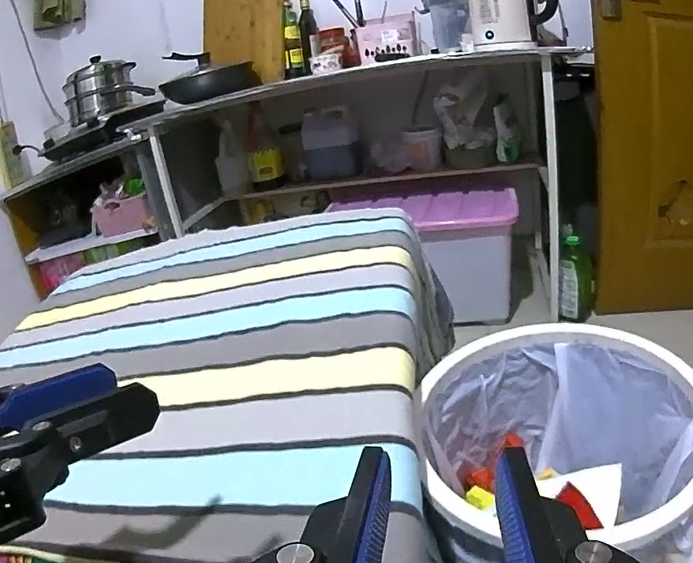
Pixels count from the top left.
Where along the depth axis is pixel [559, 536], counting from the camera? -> Approximately 7.5 cm.
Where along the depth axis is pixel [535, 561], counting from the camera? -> Approximately 6.9 cm.
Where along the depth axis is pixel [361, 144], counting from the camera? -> Approximately 145.3 cm.
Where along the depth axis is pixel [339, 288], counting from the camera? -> Approximately 47.7 cm.
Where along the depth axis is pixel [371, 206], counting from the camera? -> Approximately 136.8 cm.
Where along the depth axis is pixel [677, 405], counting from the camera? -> Approximately 32.2 cm.
